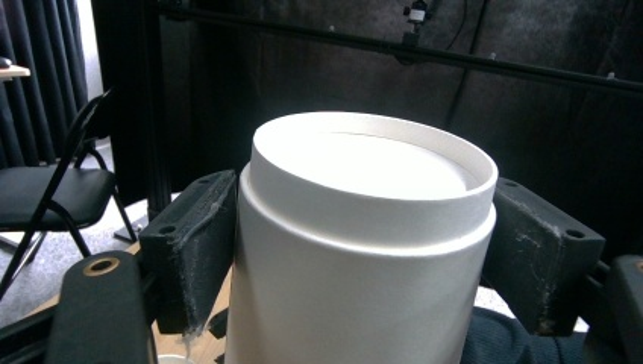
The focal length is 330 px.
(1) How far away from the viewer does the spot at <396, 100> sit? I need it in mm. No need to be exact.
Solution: 1190 millimetres.
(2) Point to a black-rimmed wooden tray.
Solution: No black-rimmed wooden tray in view, so I can't say.
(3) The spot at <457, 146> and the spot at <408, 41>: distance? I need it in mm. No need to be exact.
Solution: 1037 millimetres.
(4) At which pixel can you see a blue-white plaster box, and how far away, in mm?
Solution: No blue-white plaster box in view, so I can't say.
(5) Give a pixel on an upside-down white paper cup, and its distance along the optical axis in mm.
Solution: <363, 251>, 64 millimetres
